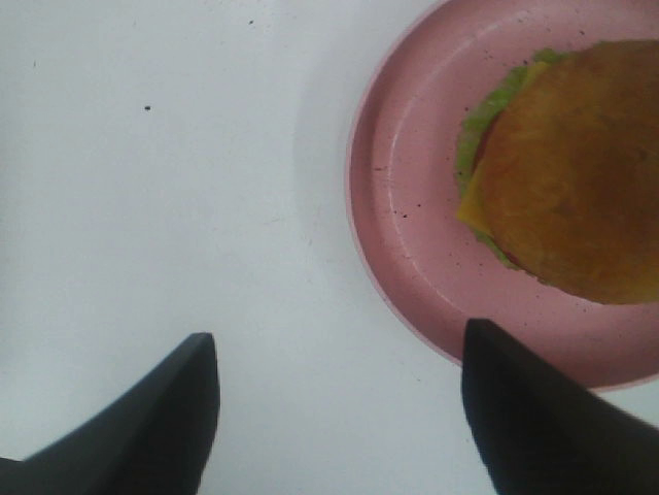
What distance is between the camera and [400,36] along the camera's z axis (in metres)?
0.258

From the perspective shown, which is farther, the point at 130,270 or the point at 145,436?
the point at 130,270

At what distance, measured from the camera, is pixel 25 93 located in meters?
0.330

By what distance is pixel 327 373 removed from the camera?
0.308 meters

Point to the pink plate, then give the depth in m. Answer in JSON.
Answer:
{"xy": [413, 205], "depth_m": 0.287}

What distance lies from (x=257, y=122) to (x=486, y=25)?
135 mm

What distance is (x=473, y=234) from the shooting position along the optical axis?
0.924 feet

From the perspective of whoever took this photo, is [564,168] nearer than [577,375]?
Yes

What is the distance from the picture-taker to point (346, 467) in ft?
1.019

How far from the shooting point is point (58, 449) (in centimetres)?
7.3

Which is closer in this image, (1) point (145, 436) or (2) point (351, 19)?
(1) point (145, 436)

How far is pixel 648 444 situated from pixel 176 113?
0.295 meters

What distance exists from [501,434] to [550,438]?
0.067ft

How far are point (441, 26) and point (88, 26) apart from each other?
213 millimetres

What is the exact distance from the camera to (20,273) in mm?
343

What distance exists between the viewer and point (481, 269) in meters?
0.282

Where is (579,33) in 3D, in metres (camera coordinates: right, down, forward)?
(0.127, -0.099, 0.264)

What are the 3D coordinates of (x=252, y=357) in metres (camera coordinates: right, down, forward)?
(-0.047, 0.079, 0.317)
